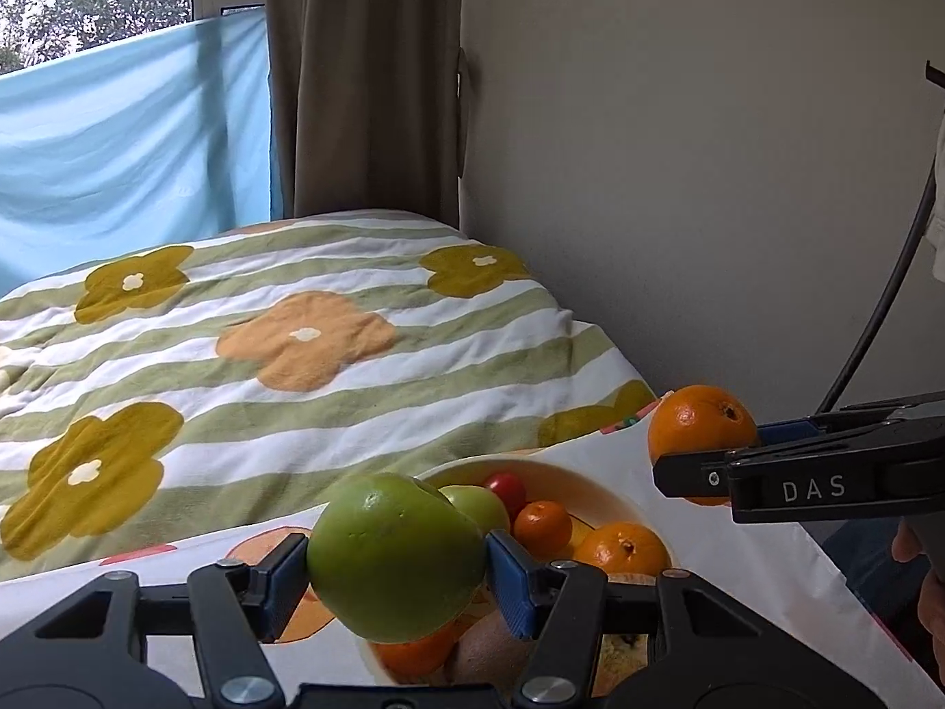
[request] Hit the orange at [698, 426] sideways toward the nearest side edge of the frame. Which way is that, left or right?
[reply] Right.
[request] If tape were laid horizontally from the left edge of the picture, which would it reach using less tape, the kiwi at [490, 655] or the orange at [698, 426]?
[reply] The kiwi.
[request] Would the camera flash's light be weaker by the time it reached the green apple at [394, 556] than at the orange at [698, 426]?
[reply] No.
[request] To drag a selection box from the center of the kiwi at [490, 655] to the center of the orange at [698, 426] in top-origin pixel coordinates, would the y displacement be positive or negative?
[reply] Negative.
